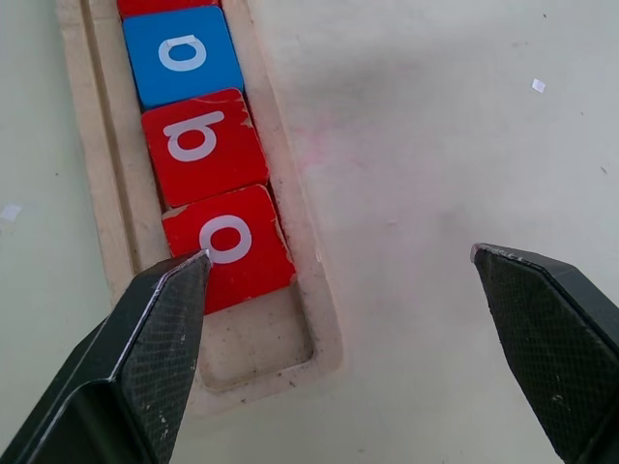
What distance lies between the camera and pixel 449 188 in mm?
121

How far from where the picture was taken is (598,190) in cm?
12.8

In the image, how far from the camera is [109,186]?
108 mm

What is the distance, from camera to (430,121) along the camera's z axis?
126 mm

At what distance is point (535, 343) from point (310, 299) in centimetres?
5.5

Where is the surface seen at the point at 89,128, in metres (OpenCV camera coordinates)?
(-0.063, -0.030, 0.111)

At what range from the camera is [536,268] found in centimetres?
7.4

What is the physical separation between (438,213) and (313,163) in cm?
4.2

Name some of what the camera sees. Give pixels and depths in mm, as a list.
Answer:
- tray floor [251,352]: 104 mm

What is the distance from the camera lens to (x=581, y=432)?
0.205ft

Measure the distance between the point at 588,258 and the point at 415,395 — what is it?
2.86 inches

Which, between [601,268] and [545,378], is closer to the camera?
[545,378]

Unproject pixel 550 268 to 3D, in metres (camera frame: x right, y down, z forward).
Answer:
(0.047, 0.007, 0.072)

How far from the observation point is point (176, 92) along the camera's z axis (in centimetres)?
11.2

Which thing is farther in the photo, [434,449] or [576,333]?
[434,449]

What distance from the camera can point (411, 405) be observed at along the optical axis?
0.342 feet
